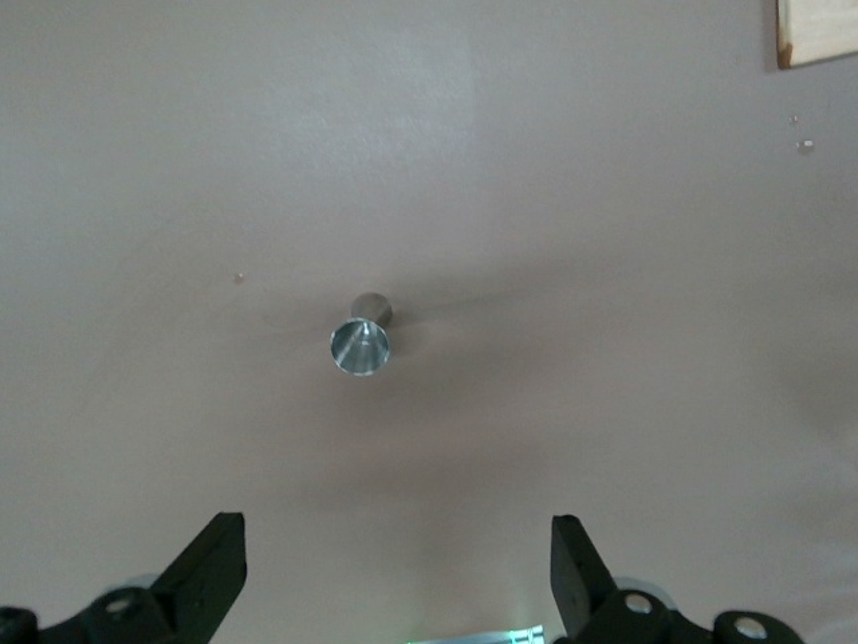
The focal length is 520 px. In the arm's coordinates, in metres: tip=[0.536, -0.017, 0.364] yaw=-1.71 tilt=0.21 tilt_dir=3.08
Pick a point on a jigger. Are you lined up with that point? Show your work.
Jigger: at (361, 344)
Spot straight below the gripper: (416, 280)
Offset right in the image: about -0.045 m
Offset up in the image: about -0.031 m
Image right, in the arm's axes = (cos(yaw), sin(yaw)) = (cos(-1.71), sin(-1.71)) = (-0.139, -0.990)
Image up, in the arm's axes = (-sin(yaw), cos(yaw)) = (0.990, -0.139)
Move = offset right * image right + offset up * image up = -0.045 * (-0.139, -0.990) + (-0.031) * (0.990, -0.139) = (-0.024, 0.049) m
Target = tip + move = (0.536, -0.017) + (-0.024, 0.049) = (0.512, 0.032) m
Distance to move = sqrt((-0.024)^2 + 0.049^2) = 0.055 m
Lined up (within 0.02 m)? 0.055 >= 0.02, so no
